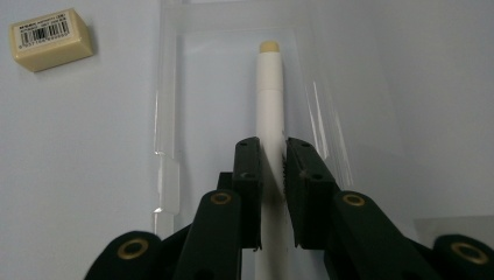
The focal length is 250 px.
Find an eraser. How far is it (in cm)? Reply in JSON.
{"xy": [50, 41], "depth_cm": 12.6}
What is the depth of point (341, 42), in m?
0.141
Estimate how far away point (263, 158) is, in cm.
9.0
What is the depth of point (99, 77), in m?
0.134
